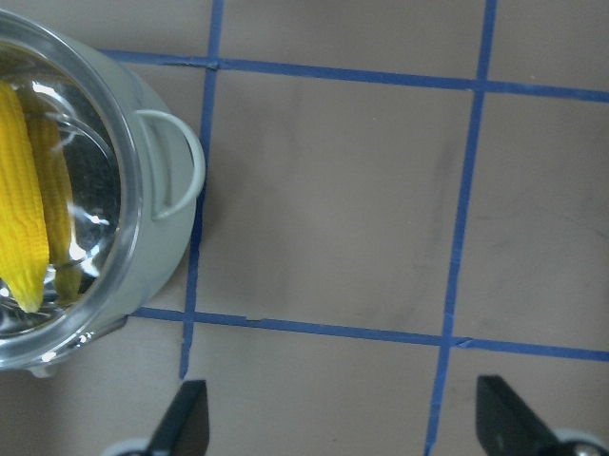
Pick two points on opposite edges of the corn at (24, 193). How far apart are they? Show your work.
True size ≈ 14.6 cm
Edge pixels: (24, 122), (24, 310)
Size in pixels = 310 - 122 = 188 px
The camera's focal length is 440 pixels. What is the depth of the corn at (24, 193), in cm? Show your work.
Distance from the camera = focal length * true size / size in pixels = 440 * 14.6 / 188 = 34.2 cm
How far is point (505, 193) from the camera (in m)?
0.403
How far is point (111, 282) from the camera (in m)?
0.281
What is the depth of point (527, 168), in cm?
40.1
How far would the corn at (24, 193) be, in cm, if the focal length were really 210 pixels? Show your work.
Distance from the camera = focal length * true size / size in pixels = 210 * 14.6 / 188 = 16.3 cm
